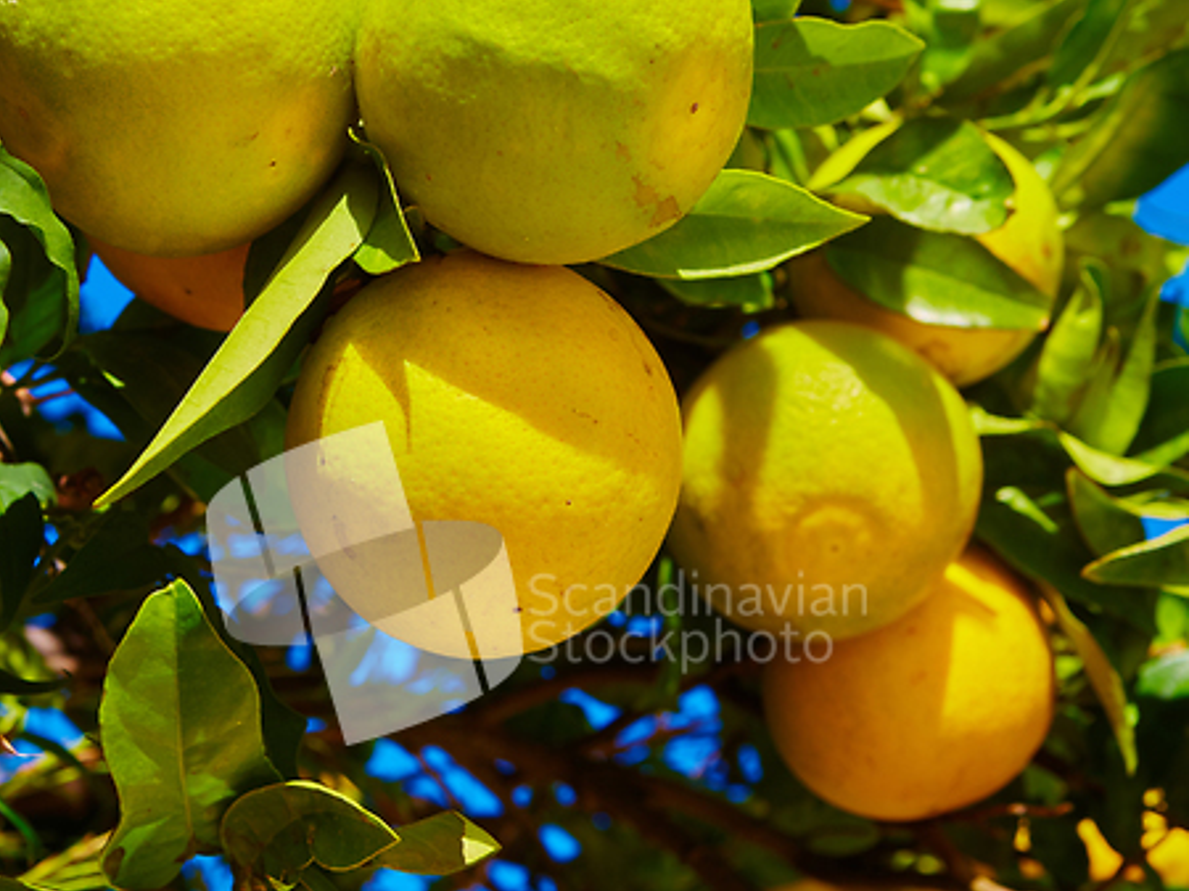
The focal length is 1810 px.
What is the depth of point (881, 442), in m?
0.420
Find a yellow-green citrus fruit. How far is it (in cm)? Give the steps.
Location: (508, 426)
Edges: (371, 284), (651, 559)
Apparent size = sqrt((651 - 371)**2 + (559 - 284)**2) = 392 px
Actual size ~ 7.5 cm
Distance from the camera = focal length * actual size / apparent size = 1810 * 7.5 / 392 = 34.6 cm
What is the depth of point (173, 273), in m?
0.383
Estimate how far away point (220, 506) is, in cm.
40.0
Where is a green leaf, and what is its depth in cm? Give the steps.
Location: (262, 329)
Edges: (109, 503), (376, 175)
Apparent size = sqrt((376 - 109)**2 + (503 - 175)**2) = 423 px
Actual size ~ 7.6 cm
Distance from the camera = focal length * actual size / apparent size = 1810 * 7.6 / 423 = 32.5 cm
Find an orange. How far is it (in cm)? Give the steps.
Location: (823, 479)
Edges: (754, 627), (889, 339)
Apparent size = sqrt((889 - 754)**2 + (627 - 339)**2) = 318 px
Actual size ~ 7.5 cm
Distance from the camera = focal length * actual size / apparent size = 1810 * 7.5 / 318 = 42.7 cm
